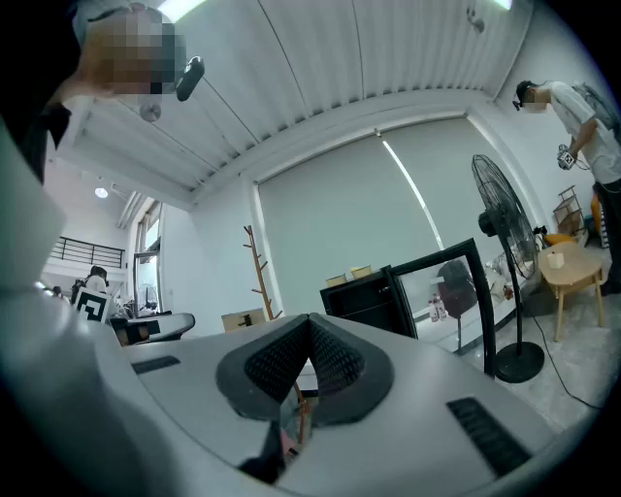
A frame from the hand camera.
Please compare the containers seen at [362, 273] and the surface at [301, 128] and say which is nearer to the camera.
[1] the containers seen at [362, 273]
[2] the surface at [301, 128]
[1]
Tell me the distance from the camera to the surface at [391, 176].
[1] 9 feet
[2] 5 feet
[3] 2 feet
[2]
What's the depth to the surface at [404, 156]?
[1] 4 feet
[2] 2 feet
[1]
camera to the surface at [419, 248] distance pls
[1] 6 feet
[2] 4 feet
[2]
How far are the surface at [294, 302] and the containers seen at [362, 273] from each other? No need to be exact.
3 feet
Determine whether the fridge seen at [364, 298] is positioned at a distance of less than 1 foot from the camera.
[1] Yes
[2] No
[2]
